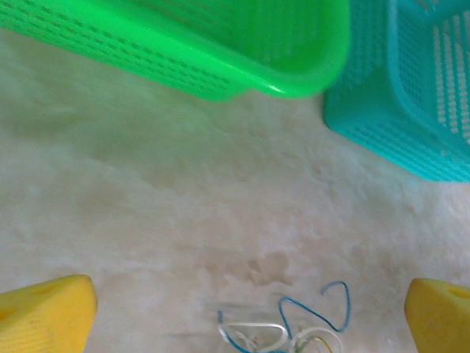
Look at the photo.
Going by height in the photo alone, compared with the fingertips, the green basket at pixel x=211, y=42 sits higher.
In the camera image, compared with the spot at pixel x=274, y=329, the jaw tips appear higher.
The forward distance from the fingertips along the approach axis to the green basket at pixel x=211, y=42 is 9.9 cm.
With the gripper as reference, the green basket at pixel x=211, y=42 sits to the left.
